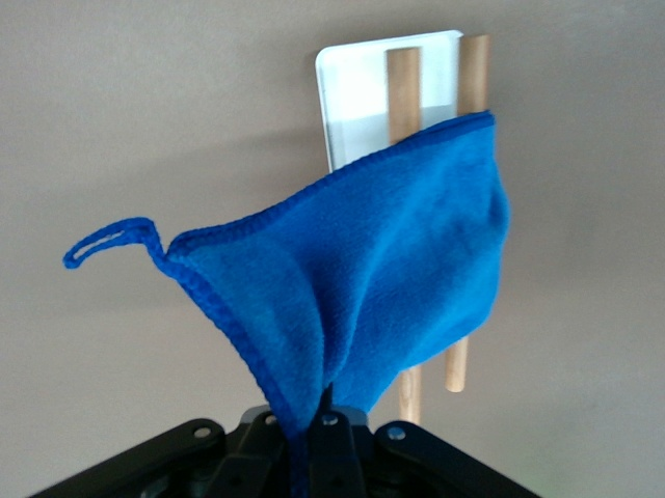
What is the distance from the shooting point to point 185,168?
320 mm

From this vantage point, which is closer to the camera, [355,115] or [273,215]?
[273,215]

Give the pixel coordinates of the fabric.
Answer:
[364, 281]

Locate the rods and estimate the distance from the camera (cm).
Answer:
(404,87), 17.4 cm

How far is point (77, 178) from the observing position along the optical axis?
31.8cm

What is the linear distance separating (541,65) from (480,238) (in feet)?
0.56

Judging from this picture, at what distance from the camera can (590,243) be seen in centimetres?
37.0

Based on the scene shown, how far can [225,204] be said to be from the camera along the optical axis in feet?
1.10

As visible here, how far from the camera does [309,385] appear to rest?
12.1cm

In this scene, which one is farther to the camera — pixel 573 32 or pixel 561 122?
pixel 561 122

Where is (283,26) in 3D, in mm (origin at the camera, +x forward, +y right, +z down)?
(279, -37, -159)

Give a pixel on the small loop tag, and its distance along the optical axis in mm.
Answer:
(105, 242), 310 mm

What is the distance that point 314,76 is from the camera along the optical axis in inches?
11.59

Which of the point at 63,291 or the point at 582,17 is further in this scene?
the point at 63,291

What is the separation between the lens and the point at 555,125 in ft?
1.05

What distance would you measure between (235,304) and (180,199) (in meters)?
0.24

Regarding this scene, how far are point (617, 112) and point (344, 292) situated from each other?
1.001ft

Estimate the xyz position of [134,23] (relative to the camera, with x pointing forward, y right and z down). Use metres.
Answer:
(0.273, -0.138, -0.158)

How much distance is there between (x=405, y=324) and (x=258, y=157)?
0.20m

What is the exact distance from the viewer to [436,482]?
0.09m
